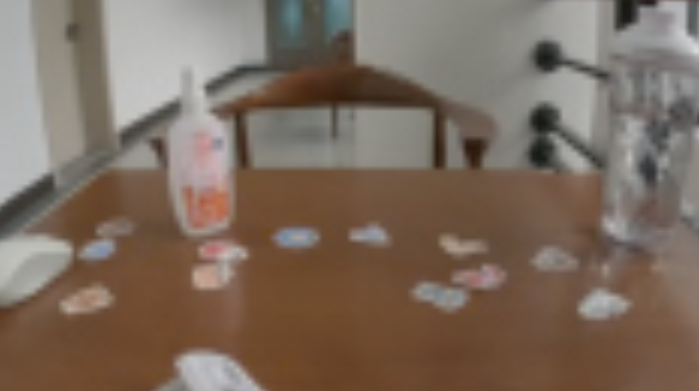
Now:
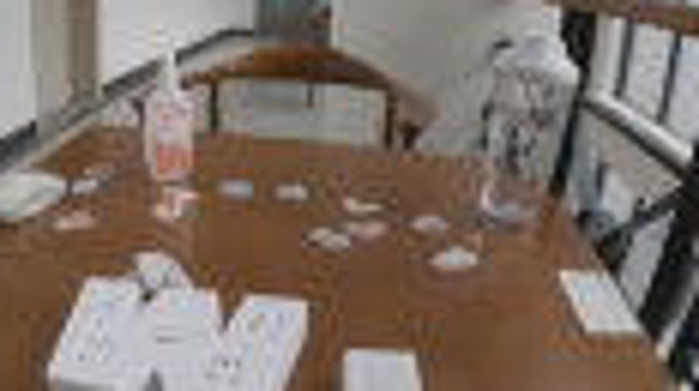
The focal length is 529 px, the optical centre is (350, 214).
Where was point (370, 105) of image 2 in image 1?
[415, 124]
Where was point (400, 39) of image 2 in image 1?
[434, 51]
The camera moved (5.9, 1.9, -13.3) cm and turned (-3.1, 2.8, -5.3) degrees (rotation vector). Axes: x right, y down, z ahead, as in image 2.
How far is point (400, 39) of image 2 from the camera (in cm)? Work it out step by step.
In image 1: (434, 51)
Lens distortion: too large to triangulate
Depth ≈ 156.7 cm
